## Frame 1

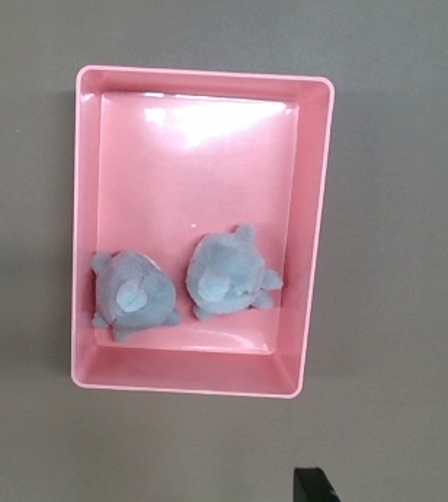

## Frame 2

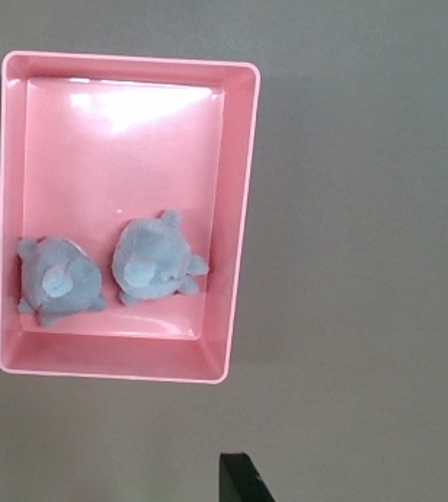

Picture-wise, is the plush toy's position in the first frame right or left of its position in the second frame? right
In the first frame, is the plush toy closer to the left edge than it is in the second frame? no
